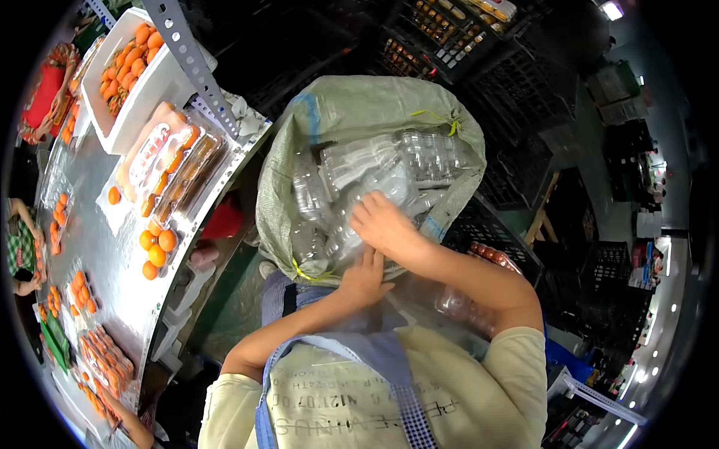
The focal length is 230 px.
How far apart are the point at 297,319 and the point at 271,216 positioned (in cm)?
18.1

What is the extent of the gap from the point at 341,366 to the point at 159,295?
494 millimetres

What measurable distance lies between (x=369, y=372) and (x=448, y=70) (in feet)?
2.831

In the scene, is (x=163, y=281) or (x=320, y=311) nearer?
(x=320, y=311)

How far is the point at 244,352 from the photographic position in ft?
0.953

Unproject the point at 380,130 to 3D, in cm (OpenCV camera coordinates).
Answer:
(5.5, -20.6, 48.6)

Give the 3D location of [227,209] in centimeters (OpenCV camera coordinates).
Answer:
(-54.0, -5.4, 86.4)

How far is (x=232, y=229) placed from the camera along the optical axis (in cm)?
99.5

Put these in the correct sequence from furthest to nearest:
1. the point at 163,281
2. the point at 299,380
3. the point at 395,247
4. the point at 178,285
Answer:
the point at 178,285, the point at 163,281, the point at 395,247, the point at 299,380

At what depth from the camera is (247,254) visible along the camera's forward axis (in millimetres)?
1305

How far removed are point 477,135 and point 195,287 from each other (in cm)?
117.3

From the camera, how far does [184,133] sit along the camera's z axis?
1.010 feet

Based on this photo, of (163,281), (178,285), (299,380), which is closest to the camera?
(299,380)

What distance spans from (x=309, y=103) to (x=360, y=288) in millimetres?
346

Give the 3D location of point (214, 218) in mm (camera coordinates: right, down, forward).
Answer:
(-568, -15, 803)

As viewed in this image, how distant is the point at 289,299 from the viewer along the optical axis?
1.661 feet

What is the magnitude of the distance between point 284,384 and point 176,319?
946 millimetres

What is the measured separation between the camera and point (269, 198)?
14.67 inches

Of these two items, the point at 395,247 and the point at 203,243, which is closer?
the point at 395,247

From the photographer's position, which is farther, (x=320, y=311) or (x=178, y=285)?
(x=178, y=285)

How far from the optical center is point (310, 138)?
454 millimetres

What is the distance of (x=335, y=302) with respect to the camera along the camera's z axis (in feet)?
1.203

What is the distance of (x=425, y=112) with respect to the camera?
450mm
